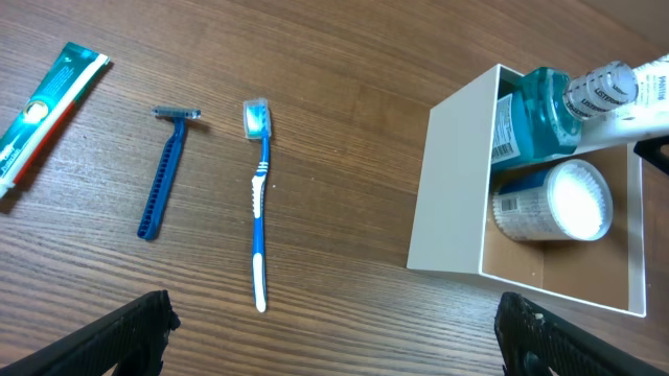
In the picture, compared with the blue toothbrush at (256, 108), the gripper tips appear lower.
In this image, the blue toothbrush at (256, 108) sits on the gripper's left.
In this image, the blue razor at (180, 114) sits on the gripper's left.
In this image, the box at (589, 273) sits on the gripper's right.
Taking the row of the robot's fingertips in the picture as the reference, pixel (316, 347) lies below it.
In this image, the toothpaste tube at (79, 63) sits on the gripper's left.
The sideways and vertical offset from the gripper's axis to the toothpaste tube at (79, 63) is 8.1in to the left and 1.7in up.
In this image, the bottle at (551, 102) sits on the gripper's right.
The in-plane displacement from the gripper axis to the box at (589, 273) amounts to 10.3in to the right and 6.2in down.
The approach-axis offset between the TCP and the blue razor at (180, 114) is 8.3in.
